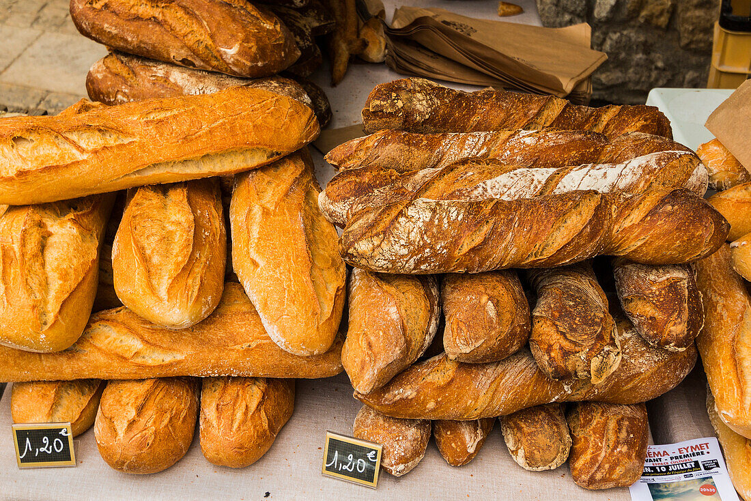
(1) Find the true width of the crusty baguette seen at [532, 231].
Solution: Approximately 7.4 centimeters.
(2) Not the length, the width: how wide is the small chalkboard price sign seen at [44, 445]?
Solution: 7.4 centimeters wide.
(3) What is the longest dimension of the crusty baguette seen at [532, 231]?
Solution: I'd put the crusty baguette seen at [532, 231] at 43.5 centimeters.
